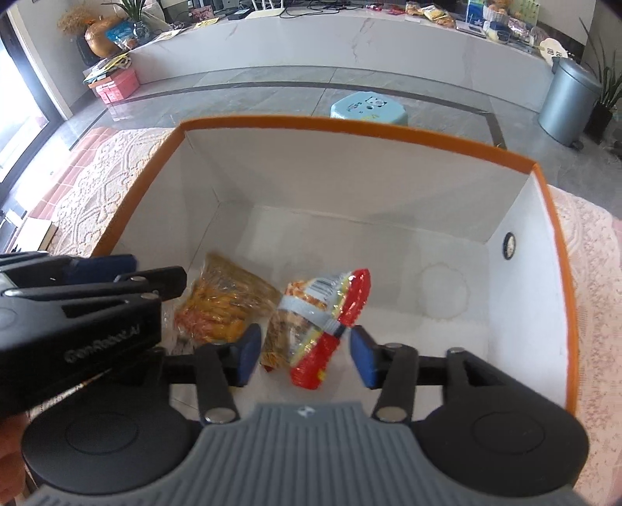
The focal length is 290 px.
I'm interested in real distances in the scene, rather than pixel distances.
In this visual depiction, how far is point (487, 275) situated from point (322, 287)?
189 millimetres

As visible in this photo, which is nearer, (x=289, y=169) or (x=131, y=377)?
(x=131, y=377)

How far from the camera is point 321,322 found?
12.8 cm

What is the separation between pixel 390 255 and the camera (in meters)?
0.258

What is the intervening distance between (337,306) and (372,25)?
1.412 m

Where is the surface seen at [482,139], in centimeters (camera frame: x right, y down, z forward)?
(68.2, -47.8, 91.8)

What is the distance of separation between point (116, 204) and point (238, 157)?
0.237m

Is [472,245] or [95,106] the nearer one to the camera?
[472,245]

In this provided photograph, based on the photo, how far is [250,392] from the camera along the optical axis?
21.1 centimetres

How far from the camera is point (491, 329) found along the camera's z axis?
0.208 m

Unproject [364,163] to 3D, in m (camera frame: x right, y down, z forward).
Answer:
(0.043, -0.075, 0.211)

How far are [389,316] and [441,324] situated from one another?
46 mm

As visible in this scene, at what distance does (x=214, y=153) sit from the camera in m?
0.238

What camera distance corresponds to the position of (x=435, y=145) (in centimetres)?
17.7

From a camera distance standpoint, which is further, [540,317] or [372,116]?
[372,116]

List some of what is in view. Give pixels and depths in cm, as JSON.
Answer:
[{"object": "white box", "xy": [388, 187], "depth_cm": 22.5}]

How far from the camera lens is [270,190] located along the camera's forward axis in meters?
0.269

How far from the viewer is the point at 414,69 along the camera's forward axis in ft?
3.671
